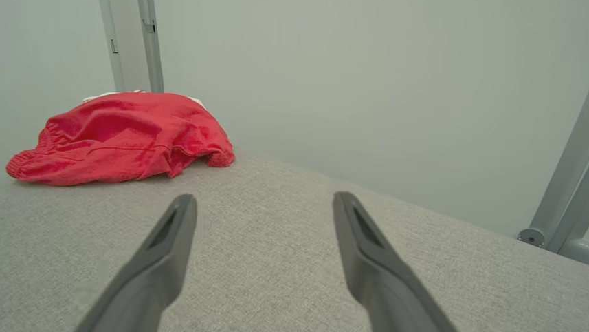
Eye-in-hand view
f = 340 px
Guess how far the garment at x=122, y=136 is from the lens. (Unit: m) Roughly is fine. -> 0.42 m
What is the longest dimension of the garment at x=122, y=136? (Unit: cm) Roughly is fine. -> 25 cm
